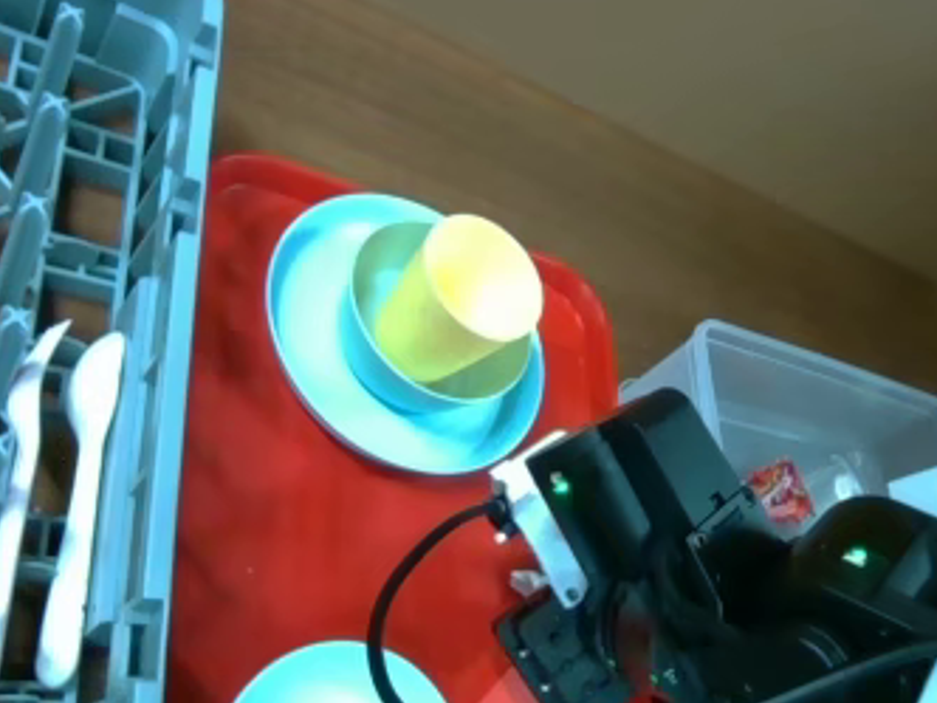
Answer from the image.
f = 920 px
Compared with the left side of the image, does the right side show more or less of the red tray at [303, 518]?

less

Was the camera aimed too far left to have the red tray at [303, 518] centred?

no

